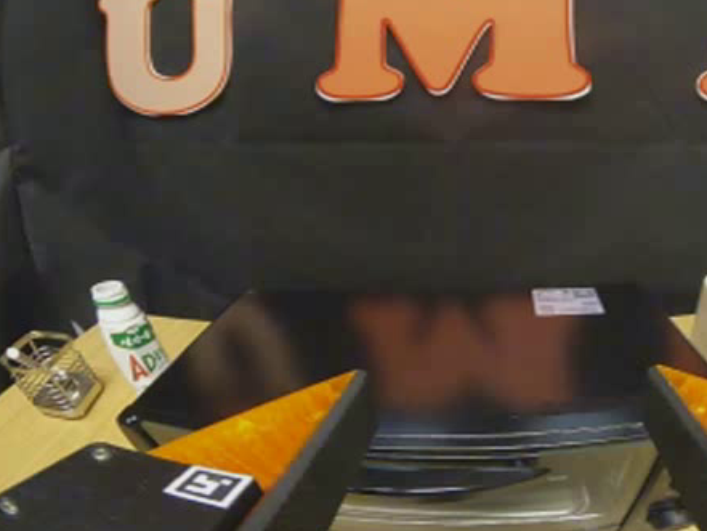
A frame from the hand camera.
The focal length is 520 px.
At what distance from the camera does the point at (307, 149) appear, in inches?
29.4
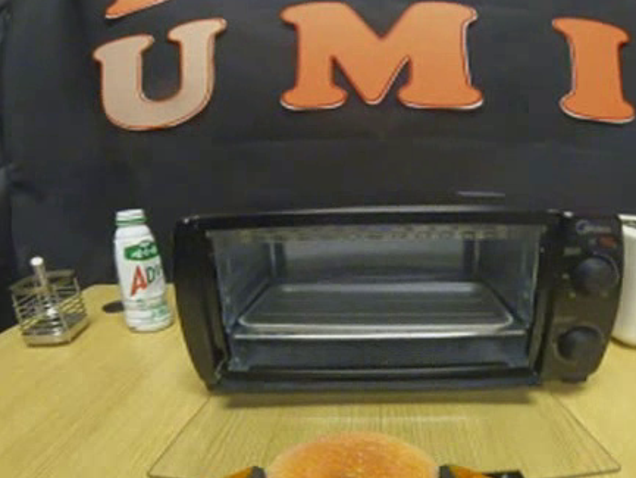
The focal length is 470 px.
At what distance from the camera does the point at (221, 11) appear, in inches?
34.8
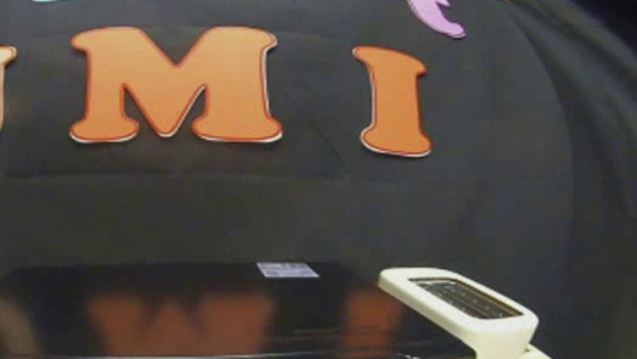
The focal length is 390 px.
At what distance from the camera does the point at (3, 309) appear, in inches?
7.5
